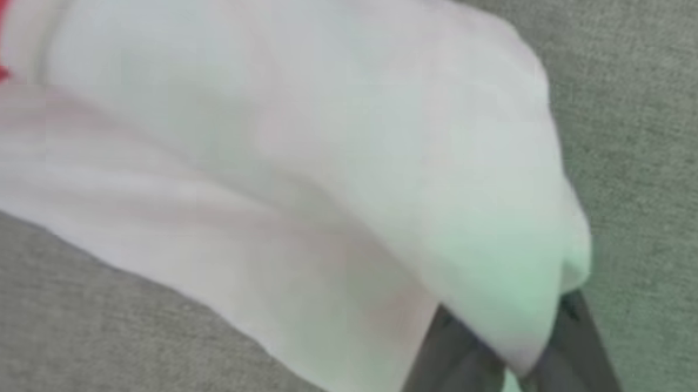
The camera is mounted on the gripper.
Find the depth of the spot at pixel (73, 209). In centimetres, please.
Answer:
12.4 cm.
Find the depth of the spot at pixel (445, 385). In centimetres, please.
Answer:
6.9 cm.
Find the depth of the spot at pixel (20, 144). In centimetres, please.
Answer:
12.0 cm.
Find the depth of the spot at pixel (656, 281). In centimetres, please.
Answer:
11.3 cm.
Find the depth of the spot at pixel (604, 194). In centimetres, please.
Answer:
11.2 cm.
